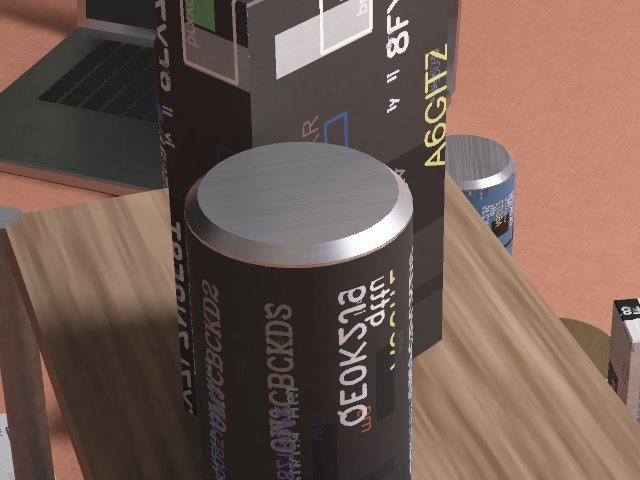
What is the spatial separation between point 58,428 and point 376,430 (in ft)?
2.04

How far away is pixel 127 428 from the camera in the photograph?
2.143 feet

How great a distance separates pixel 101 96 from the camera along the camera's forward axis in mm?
1492

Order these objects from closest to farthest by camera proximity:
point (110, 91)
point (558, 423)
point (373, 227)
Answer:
point (373, 227) → point (558, 423) → point (110, 91)

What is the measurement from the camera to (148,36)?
1.58 metres

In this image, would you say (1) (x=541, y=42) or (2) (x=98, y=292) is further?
(1) (x=541, y=42)

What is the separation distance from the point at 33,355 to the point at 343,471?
0.898ft

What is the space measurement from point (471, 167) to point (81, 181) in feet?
1.14

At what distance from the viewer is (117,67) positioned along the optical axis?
153.4 centimetres

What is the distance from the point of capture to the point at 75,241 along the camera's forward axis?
0.76 metres

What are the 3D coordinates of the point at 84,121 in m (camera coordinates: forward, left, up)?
(1.460, 0.181, 0.091)

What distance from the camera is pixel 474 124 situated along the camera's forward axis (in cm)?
146.8

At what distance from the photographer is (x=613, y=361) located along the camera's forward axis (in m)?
0.97

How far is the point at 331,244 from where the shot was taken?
52.3cm

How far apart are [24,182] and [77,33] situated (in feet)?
0.74

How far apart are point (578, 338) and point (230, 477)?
0.62 m

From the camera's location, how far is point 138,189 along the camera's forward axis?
1.37m

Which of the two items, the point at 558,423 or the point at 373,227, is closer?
the point at 373,227

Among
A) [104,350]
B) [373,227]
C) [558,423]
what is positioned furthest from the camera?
[104,350]

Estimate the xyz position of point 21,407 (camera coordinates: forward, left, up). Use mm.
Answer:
(814, 128, -72)

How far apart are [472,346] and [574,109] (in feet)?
2.69

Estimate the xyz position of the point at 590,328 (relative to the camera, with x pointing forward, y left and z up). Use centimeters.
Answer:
(117.2, -16.7, -5.4)

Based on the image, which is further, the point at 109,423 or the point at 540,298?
the point at 540,298
